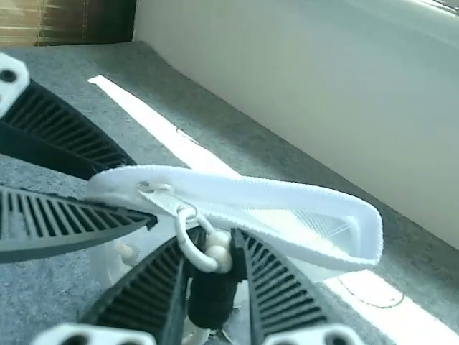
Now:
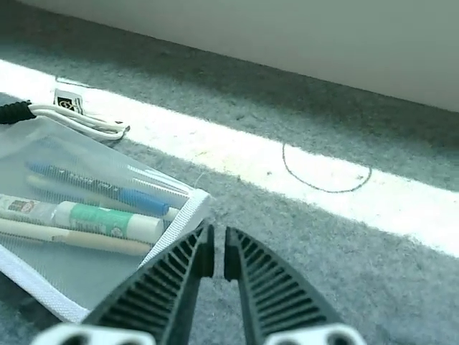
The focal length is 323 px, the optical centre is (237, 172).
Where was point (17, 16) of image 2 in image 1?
[160, 70]
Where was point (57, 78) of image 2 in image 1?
[177, 130]
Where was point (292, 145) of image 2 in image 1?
[342, 249]
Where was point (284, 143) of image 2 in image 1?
[335, 244]
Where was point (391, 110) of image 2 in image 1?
[436, 251]
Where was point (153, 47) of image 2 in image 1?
[252, 128]
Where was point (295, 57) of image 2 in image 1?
[364, 176]
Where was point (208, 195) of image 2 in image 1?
hidden
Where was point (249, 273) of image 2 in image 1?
on the gripper
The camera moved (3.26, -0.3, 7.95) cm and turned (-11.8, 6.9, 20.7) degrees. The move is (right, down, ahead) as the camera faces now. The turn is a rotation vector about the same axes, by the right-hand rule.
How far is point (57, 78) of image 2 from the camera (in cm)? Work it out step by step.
Match in image 1: (177, 130)
Lens distortion: small
Corrected for the turn = (177, 130) rotated by (11.8, -6.9, -20.7) degrees = (108, 92)
Disparity in x = 108 - 57 = 51 px
Pixels from centre = 108 - 237 = -129 px
Depth = (focal length × move right - pixels from centre × move ahead) / disparity = (323 × 3.26 - (-129) × 7.95) / 51 = (1052.98 - (-1025.55)) / 51 = 2078.53 / 51 = 40.8 cm
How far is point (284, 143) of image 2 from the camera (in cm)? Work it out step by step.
Match in image 1: (335, 244)
Lens distortion: small
Corrected for the turn = (335, 244) rotated by (11.8, -6.9, -20.7) degrees = (300, 146)
Disparity in x = 300 - 284 = 16 px
Pixels from centre = 300 - 237 = 63 px
Depth = (focal length × move right - pixels from centre × move ahead) / disparity = (323 × 3.26 - 63 × 7.95) / 16 = (1052.98 - 500.85) / 16 = 552.13 / 16 = 34.5 cm
